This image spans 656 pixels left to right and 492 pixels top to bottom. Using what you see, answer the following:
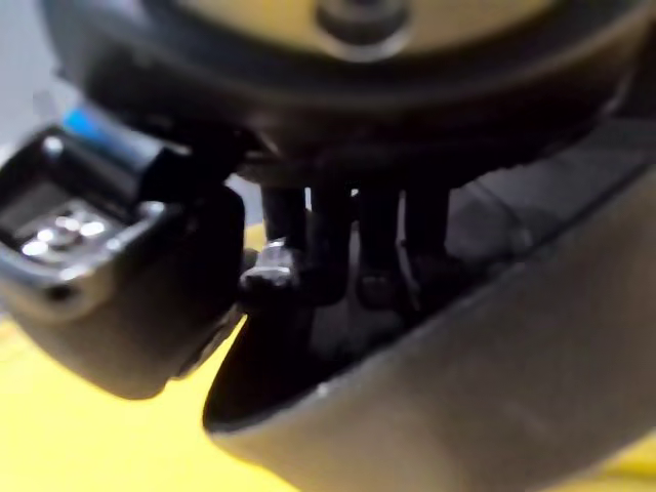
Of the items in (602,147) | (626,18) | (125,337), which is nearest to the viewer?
(626,18)

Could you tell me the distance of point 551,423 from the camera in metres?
0.07

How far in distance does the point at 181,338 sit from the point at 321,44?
0.213 ft

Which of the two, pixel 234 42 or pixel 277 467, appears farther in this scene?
pixel 277 467

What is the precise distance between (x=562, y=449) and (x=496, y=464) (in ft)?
0.05

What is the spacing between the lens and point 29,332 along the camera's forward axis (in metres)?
0.06

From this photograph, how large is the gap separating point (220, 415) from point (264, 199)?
2.38 inches

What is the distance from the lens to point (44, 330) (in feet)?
0.19

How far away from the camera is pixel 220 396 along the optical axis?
0.09 m

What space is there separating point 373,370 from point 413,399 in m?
0.01

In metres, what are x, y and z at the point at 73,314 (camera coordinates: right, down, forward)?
(-0.044, 0.010, 0.052)

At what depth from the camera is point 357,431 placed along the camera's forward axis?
0.07 m

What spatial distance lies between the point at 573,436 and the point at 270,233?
89 millimetres

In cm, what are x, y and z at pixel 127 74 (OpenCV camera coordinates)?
(-3.4, -3.0, 5.1)

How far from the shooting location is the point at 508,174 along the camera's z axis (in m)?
0.16

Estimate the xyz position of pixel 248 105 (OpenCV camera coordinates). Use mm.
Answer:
(-14, -24, 51)

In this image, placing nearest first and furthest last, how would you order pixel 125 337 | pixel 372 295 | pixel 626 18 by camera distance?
pixel 626 18, pixel 125 337, pixel 372 295

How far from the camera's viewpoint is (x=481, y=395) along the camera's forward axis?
62 millimetres

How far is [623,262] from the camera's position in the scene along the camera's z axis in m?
0.05

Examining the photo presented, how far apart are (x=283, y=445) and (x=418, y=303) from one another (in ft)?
0.15

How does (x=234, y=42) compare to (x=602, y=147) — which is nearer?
(x=234, y=42)

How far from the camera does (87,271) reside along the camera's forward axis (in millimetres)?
50

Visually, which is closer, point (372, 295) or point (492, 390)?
point (492, 390)
